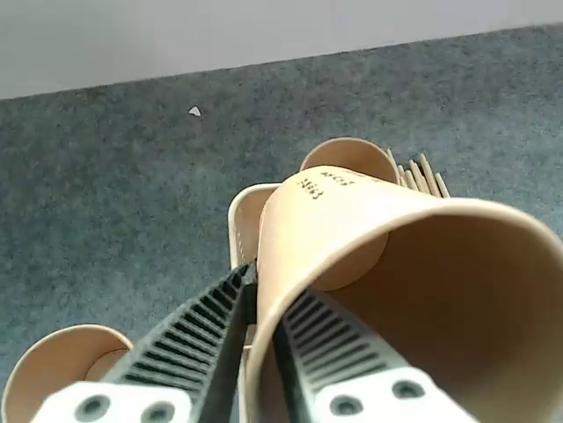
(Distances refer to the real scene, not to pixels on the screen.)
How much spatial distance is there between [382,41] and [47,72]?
1.140 ft

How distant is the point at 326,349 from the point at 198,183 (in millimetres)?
297

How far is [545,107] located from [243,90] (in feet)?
1.072

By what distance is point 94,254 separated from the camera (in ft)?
1.104

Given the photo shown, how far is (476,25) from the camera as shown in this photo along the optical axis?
46.3 cm

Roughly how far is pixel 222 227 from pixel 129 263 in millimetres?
82

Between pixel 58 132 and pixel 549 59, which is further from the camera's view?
pixel 549 59

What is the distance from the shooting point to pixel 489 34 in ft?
1.541

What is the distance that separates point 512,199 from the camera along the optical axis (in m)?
0.384

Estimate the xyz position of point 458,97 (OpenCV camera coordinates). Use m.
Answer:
(0.190, -0.122, 0.429)

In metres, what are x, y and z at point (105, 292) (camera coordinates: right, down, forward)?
(-0.144, 0.066, 0.326)

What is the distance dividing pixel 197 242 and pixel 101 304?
0.090 metres

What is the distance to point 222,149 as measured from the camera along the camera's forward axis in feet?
1.265

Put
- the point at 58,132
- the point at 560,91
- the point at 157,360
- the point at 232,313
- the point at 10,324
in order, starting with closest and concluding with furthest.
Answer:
the point at 157,360 → the point at 232,313 → the point at 10,324 → the point at 58,132 → the point at 560,91

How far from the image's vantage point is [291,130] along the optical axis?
400 millimetres

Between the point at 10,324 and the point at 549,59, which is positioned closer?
the point at 10,324

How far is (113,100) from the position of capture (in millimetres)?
400

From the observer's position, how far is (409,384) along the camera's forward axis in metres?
0.077

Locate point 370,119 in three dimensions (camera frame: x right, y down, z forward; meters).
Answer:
(0.092, -0.095, 0.411)

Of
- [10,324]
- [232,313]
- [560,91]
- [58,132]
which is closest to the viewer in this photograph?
[232,313]

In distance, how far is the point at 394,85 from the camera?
43.1 cm

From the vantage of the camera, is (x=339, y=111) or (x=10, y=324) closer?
(x=10, y=324)
